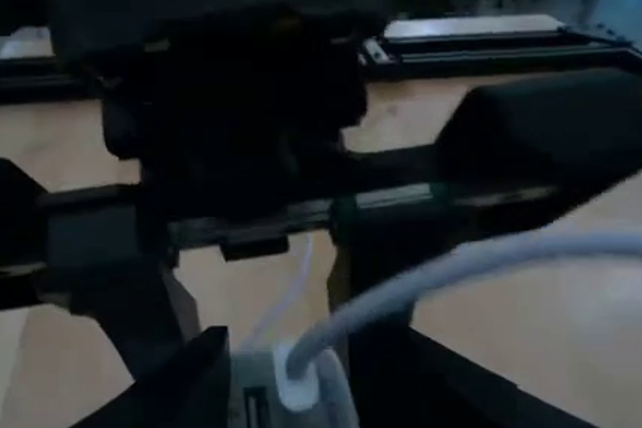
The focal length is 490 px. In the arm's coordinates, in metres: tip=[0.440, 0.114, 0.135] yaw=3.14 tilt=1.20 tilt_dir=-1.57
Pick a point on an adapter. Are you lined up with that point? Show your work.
Adapter: pixel (287, 425)
Where the gripper would land, going straight down: below the picture
Error right in the picture ≈ -0.005 m
Error up in the picture ≈ -0.023 m (measured parallel to the ground, though from here the point appears above the landing spot)
Picture right, in the arm's axes = (cos(yaw), sin(yaw)) = (cos(3.14), sin(3.14)) = (-1.000, 0.002)
Picture up, in the arm's axes = (-sin(yaw), cos(yaw)) = (-0.002, -1.000)
Move = error right × picture right + error up × picture up = -0.005 × (-1.000, 0.002) + (-0.023) × (-0.002, -1.000) = (0.005, 0.023) m
Target = tip + move = (0.440, 0.114) + (0.005, 0.023) = (0.445, 0.137) m
Length of the move = √(0.005² + 0.023²) = 0.024 m
Lined up (within 0.02 m)? 0.024 ≥ 0.02, so no
